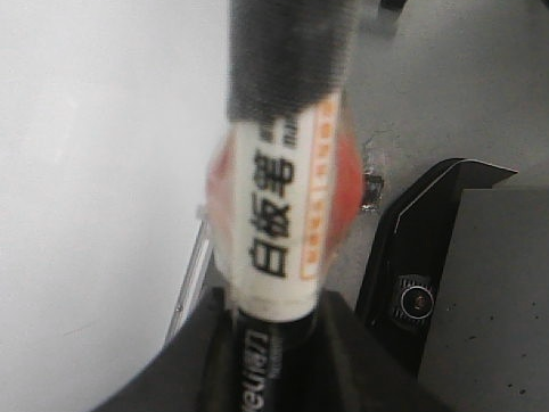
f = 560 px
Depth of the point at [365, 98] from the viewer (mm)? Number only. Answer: 1112
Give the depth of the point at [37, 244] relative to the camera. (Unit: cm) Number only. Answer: 28.0
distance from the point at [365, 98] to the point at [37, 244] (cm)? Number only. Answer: 91.4
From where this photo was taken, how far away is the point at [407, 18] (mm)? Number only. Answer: 1139
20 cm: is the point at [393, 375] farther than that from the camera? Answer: no
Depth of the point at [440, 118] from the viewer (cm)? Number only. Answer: 110.5
